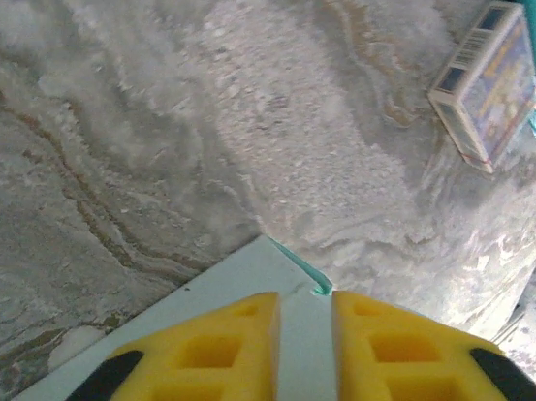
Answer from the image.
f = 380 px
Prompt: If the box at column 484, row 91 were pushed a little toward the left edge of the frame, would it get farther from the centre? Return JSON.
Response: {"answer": "no"}

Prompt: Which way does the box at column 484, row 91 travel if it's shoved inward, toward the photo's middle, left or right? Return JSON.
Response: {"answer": "left"}

